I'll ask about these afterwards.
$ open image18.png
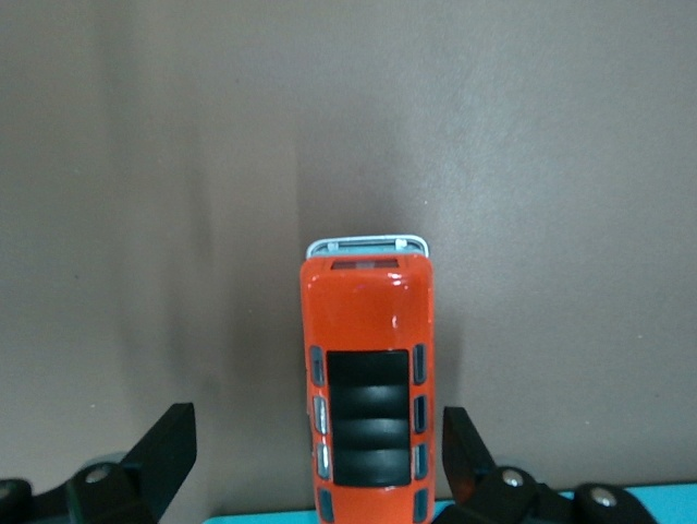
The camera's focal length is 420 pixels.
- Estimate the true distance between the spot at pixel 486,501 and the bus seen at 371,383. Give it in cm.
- 5.5 centimetres
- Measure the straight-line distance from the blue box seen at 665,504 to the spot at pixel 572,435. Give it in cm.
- 4.4 centimetres
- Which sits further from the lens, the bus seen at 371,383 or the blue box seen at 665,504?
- the blue box
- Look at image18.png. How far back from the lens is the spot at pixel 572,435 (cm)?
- 20.0 centimetres
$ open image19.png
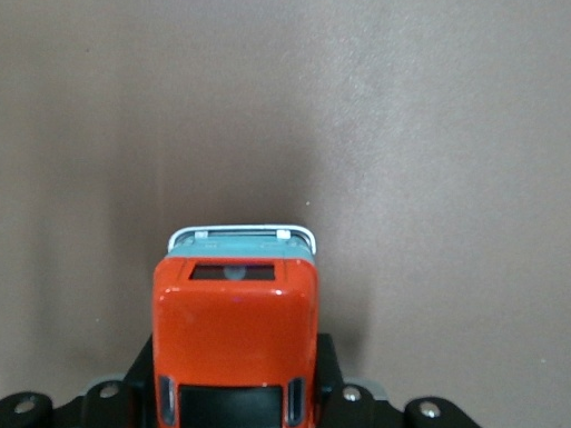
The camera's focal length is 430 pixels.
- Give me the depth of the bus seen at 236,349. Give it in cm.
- 11.6 centimetres
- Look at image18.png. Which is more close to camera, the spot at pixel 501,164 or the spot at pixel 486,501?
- the spot at pixel 486,501
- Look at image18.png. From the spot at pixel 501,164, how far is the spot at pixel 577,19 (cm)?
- 6.4 centimetres
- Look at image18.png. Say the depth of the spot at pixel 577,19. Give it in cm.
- 17.1 centimetres
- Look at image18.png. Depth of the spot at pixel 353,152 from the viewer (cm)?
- 18.5 centimetres
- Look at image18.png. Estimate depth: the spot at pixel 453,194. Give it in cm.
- 18.5 centimetres
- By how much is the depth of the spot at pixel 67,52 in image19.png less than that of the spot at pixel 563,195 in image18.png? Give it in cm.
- 3.1 centimetres
